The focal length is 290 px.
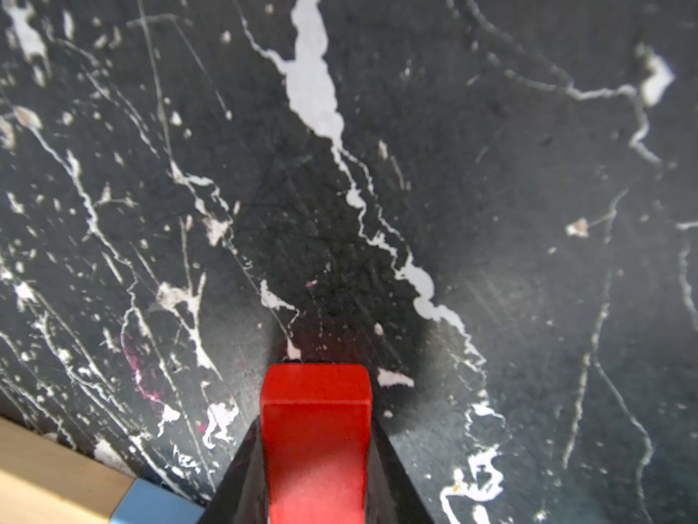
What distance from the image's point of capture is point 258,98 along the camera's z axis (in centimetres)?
6.7

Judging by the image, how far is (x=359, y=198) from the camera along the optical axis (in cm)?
7.5

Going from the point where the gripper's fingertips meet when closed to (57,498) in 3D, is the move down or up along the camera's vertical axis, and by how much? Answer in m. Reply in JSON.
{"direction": "down", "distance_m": 0.025}

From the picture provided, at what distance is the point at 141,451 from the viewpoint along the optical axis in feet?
0.34

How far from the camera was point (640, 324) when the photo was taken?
0.09 m

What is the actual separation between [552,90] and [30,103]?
12.4 centimetres

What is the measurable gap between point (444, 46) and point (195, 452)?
0.14 metres

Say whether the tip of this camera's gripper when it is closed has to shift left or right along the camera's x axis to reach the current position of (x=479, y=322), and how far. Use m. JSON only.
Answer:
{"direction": "right", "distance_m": 0.045}

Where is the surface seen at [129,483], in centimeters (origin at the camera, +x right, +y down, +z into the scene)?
(-8.5, 8.0, 10.5)

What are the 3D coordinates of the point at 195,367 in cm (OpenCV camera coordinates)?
(-5.1, 3.2, 9.1)

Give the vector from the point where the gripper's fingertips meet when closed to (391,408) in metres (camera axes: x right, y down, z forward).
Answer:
(0.022, -0.008, 0.001)

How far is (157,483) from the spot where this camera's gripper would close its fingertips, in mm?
75

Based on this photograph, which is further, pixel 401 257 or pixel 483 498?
pixel 483 498

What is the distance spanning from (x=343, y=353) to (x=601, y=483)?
0.09 meters

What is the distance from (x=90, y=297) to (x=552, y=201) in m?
0.13

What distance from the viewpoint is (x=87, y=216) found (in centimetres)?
7.5

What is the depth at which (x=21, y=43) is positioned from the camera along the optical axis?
2.47 inches

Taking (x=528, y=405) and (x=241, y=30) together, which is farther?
(x=528, y=405)

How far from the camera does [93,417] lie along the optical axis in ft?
0.32

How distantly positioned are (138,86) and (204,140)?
19mm

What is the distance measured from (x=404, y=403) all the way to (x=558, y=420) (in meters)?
0.05

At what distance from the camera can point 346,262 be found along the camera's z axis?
80mm

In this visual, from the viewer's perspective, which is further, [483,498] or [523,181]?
[483,498]

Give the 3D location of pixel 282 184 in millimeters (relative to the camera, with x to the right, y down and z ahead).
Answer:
(-17, -18, 73)

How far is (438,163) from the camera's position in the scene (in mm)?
72
